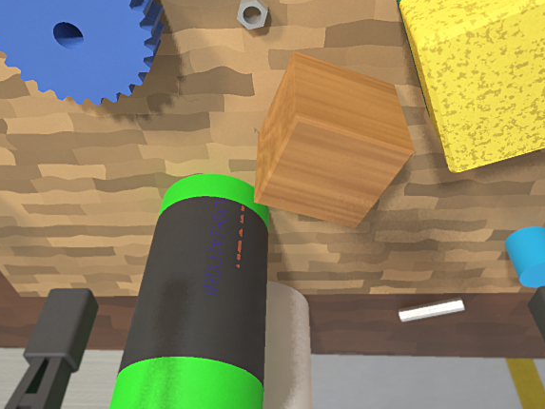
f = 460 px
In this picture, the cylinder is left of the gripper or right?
Right

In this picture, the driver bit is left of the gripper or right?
Right

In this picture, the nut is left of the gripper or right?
Left

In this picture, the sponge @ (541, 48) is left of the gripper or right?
Right

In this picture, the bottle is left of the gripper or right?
Left

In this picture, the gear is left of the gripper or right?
Left

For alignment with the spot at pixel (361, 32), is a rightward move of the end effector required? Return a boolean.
True

